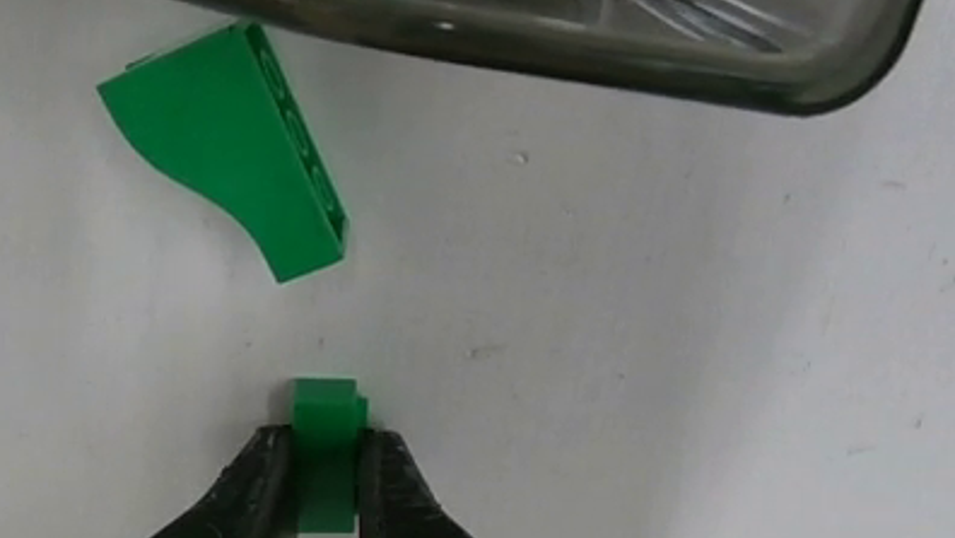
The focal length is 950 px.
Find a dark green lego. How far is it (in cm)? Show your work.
Position in the image: (208, 114)
Endpoints: (176, 50), (280, 281)
Size in the image = √((280 − 176)² + (281 − 50)²) = 253 px
Physical size ≈ 3.1 cm
Distance = focal length × physical size / size in the image = 950 × 3.1 / 253 = 11.6 cm
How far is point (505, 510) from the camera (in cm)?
15.5
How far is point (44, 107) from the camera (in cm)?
12.8
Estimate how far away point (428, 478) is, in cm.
15.2
